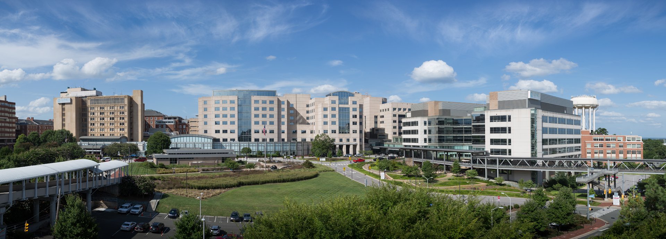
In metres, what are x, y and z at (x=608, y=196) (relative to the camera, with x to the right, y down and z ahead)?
(53.48, 15.06, 78.50)

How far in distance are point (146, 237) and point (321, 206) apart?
22.2m

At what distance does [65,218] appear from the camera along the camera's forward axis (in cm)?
4088

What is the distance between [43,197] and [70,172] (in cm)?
445

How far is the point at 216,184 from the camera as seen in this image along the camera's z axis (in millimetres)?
77625

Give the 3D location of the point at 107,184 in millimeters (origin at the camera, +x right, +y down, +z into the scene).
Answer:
(-34193, 9856, 61219)

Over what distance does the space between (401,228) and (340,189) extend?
144 ft

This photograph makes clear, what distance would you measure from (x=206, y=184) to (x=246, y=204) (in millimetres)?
17945

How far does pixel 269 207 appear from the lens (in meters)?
59.4

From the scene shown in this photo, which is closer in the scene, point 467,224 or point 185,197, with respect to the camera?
point 467,224

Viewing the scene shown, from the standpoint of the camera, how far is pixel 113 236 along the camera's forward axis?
45.3 metres

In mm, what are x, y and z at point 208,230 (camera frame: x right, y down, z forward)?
(-12713, 11370, 41188)

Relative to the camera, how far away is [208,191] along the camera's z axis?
7400cm

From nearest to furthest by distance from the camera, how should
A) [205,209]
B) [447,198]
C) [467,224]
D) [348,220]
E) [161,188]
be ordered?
[348,220]
[467,224]
[447,198]
[205,209]
[161,188]

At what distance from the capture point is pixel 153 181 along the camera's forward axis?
73.4 meters

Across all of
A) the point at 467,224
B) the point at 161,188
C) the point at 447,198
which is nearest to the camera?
the point at 467,224

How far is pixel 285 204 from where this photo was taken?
37094mm

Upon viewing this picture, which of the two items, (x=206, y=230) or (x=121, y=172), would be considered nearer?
(x=206, y=230)

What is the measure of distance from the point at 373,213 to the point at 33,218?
42703 millimetres

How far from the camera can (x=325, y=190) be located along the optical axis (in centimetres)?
7819

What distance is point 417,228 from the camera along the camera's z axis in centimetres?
3553

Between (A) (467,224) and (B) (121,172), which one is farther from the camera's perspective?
(B) (121,172)

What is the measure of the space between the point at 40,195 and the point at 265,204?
2864 cm
